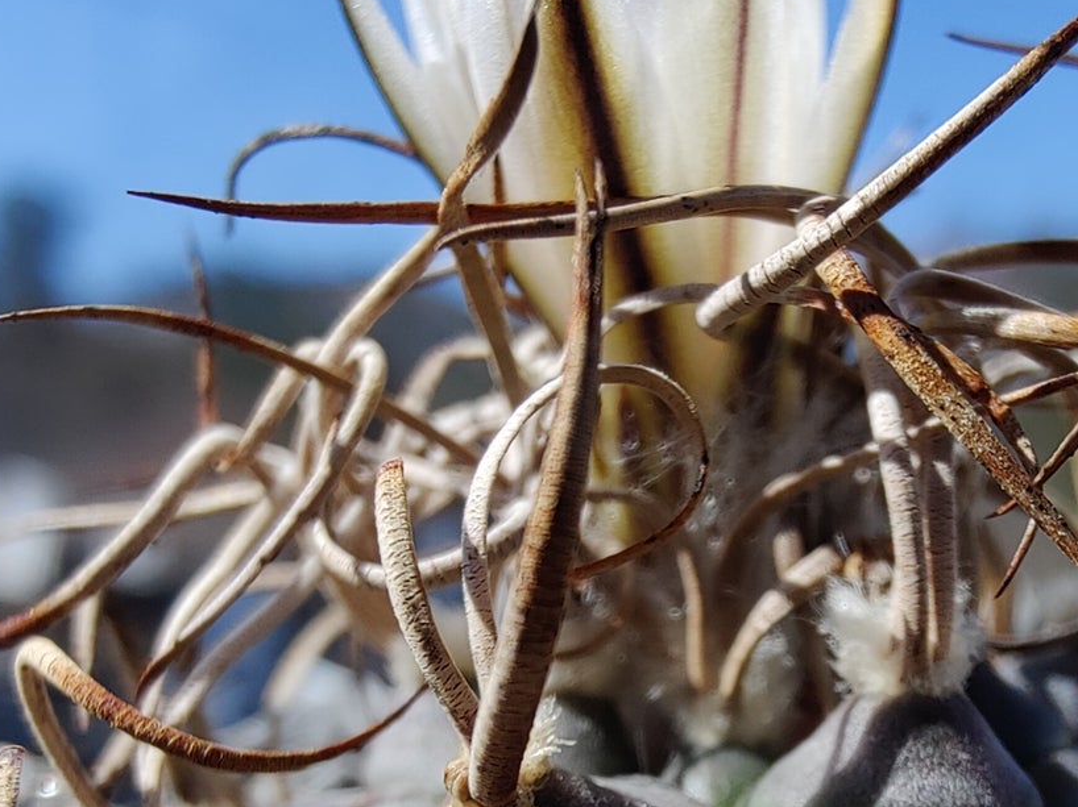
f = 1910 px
viewer distance to the white cactus flower near [643, 65]: 3 inches
the flower petal near [724, 11] z-depth: 3 inches
